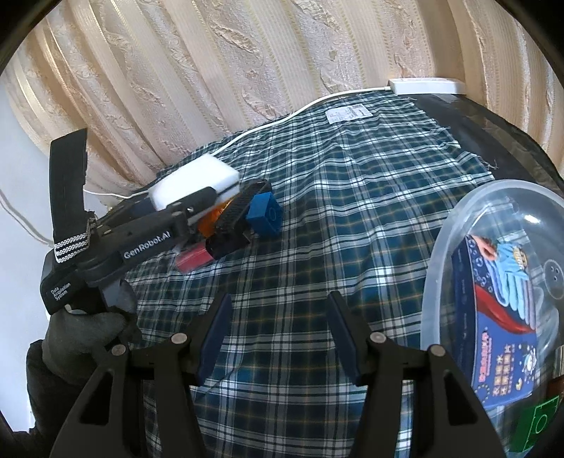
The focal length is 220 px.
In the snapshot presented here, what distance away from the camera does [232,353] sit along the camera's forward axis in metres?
0.151

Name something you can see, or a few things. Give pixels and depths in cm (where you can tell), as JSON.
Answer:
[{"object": "blue picture box", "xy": [501, 317]}, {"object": "blue brick", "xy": [264, 213], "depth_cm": 19.1}, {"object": "white block", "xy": [190, 187], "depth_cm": 19.7}, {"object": "green brick", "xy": [536, 423]}, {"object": "clear plastic tub", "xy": [437, 268]}]

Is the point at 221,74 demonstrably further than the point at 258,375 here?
Yes

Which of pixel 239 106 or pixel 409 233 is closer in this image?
pixel 409 233

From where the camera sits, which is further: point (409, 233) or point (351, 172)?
point (351, 172)

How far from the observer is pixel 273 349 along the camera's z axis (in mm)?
141

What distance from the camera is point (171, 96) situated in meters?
0.362

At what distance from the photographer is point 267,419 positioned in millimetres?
108

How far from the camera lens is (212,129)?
0.453 meters

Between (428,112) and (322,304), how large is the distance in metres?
0.348

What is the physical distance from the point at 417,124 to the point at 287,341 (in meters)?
0.328

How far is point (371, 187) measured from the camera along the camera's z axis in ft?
0.650

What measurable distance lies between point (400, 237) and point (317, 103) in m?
0.385

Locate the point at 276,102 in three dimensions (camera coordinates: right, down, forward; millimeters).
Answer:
(-3, -303, 404)

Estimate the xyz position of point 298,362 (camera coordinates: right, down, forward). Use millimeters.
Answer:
(13, 81, 129)

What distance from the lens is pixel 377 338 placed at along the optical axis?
7.4 cm

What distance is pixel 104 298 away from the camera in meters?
0.105

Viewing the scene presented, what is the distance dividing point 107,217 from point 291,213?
0.195 m
